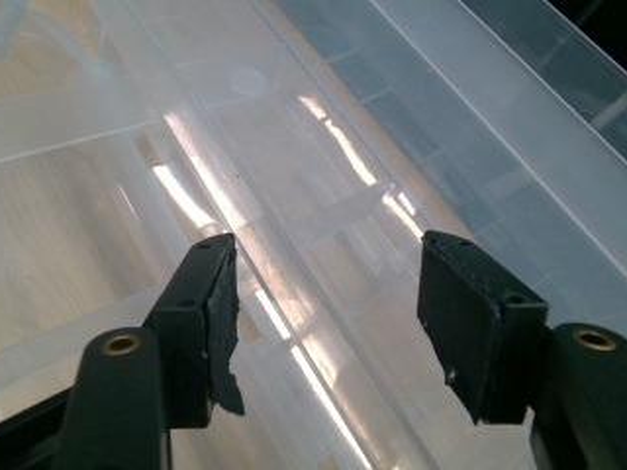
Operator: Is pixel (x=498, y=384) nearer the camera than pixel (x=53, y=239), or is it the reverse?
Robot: Pixel (x=498, y=384).
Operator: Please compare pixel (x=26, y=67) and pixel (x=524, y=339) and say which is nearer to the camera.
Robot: Pixel (x=524, y=339).
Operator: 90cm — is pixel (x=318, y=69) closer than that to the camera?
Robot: Yes.
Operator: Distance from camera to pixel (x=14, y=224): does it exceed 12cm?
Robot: Yes.
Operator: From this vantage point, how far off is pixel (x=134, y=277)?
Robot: ~26.7cm.
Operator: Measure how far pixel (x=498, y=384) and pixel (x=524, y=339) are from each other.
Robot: ~0.9cm.
